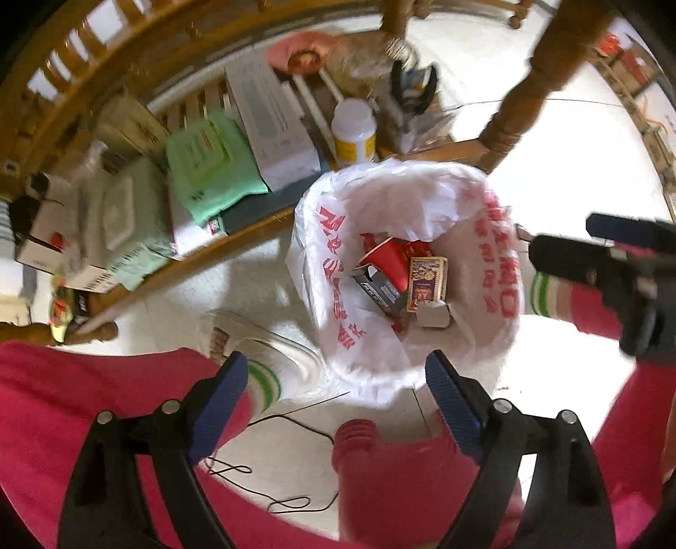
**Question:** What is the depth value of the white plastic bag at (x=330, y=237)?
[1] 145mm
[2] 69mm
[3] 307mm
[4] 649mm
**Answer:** [3] 307mm

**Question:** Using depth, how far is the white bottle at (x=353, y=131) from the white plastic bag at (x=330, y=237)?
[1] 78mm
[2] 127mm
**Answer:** [2] 127mm

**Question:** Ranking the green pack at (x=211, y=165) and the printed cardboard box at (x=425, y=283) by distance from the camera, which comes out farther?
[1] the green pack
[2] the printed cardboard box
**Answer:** [2] the printed cardboard box

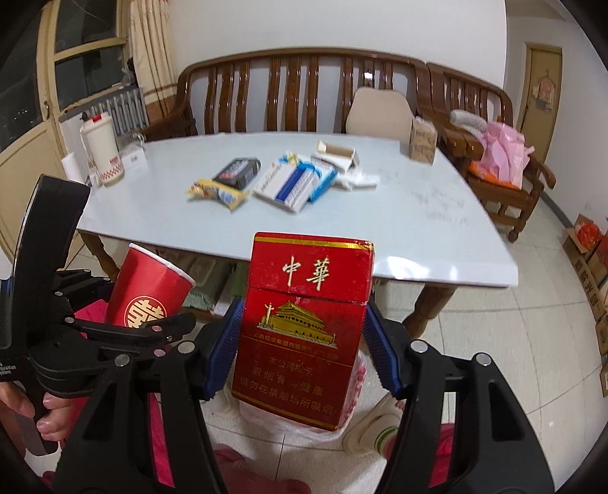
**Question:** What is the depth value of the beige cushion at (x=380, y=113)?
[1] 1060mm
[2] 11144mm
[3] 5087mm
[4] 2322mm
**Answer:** [1] 1060mm

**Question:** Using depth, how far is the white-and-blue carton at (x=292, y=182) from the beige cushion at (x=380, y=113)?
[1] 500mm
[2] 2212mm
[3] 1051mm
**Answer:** [3] 1051mm

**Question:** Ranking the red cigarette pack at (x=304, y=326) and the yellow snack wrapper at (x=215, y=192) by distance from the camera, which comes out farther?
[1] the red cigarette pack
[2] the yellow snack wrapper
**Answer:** [2] the yellow snack wrapper

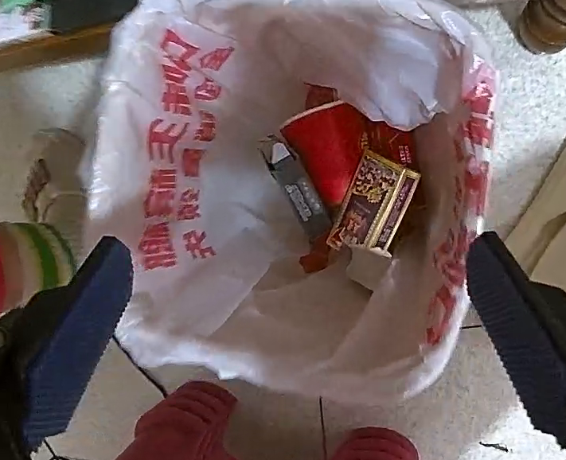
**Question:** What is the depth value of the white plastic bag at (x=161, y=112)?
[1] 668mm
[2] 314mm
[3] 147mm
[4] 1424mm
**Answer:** [2] 314mm

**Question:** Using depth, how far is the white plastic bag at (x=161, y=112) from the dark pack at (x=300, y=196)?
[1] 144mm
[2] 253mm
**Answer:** [1] 144mm

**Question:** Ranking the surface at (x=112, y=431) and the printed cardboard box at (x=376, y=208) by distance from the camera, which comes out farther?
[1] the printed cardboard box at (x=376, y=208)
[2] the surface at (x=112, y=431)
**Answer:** [2] the surface at (x=112, y=431)

